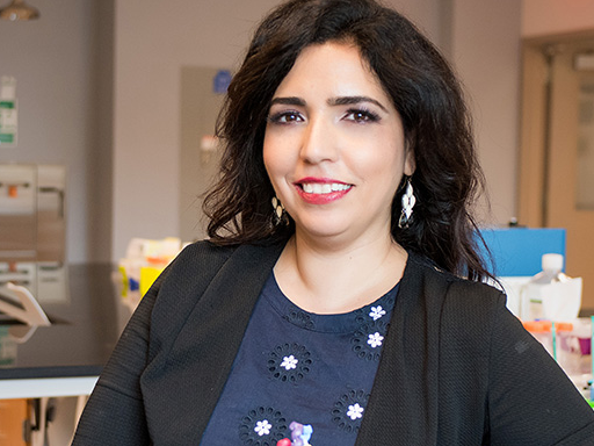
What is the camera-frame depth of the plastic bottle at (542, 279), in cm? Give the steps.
Edges: (557, 253), (523, 320)
Actual span across the view ≈ 18.6 cm
Span in the image = √((557 − 523)² + (320 − 253)²) = 75 px
Focal length ≈ 1080 px
Depth = focal length × actual span / span in the image = 1080 × 18.6 / 75 = 267.8 cm
